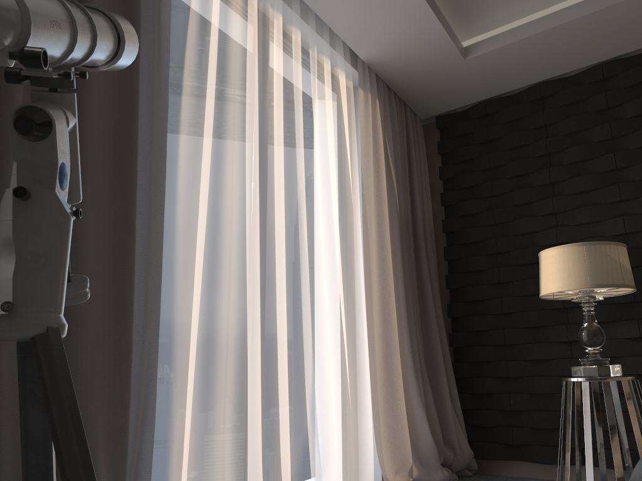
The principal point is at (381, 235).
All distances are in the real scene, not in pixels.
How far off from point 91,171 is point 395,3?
6.27 feet

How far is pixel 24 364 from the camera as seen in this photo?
77 centimetres

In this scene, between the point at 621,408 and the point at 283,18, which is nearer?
the point at 283,18

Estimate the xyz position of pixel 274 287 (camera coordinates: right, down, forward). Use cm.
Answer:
(-44, 22, 227)

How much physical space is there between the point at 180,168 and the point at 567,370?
96.6 inches

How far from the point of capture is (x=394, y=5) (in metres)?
2.85

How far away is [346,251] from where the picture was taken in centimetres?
295

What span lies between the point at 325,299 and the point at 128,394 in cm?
129

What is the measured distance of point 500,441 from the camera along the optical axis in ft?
11.2

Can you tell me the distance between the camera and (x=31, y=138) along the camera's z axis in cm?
75

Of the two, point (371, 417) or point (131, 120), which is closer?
point (131, 120)

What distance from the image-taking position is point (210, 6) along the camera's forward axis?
2.14 m

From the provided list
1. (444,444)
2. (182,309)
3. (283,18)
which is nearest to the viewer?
(182,309)

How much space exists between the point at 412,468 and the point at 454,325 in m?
1.06

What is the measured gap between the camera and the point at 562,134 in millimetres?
3532

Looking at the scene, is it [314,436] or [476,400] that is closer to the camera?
[314,436]

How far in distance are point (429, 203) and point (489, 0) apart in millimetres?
1440

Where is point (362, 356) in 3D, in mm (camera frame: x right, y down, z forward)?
(-105, 647, 2930)

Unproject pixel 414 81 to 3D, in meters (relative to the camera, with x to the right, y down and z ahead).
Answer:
(0.21, -1.01, 3.61)

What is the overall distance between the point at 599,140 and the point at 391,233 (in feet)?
4.60

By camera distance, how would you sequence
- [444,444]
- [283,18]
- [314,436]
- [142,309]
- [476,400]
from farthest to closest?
[476,400], [444,444], [283,18], [314,436], [142,309]

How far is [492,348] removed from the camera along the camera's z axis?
3.56 meters

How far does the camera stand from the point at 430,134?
13.9 feet
